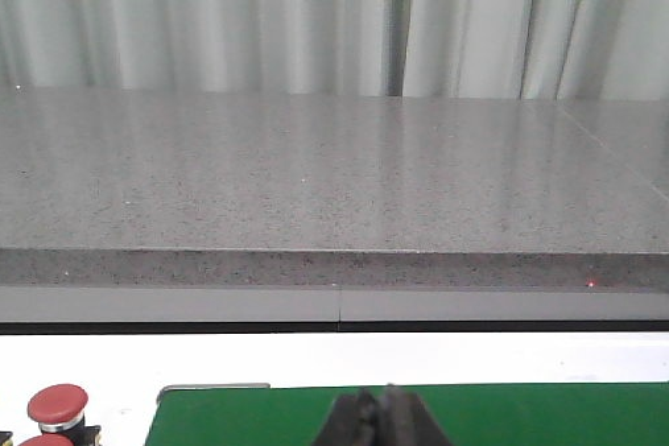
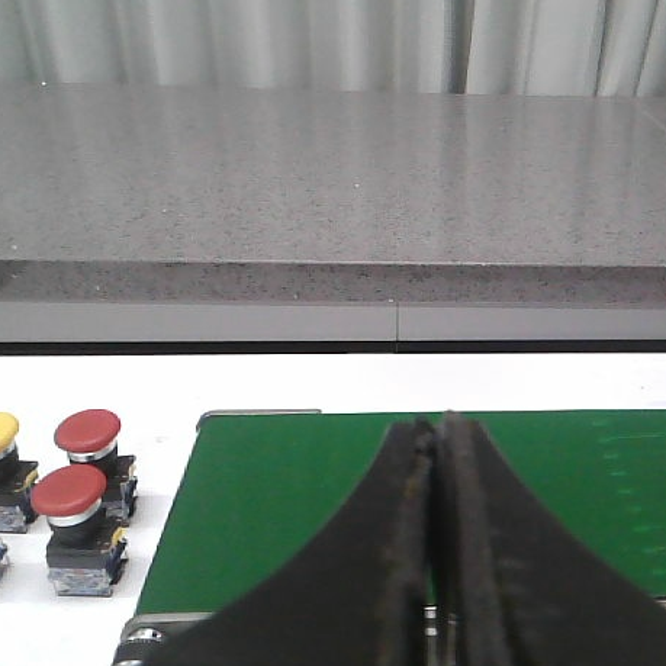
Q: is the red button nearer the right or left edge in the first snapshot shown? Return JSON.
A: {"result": "left"}
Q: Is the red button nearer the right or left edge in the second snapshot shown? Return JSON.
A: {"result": "left"}
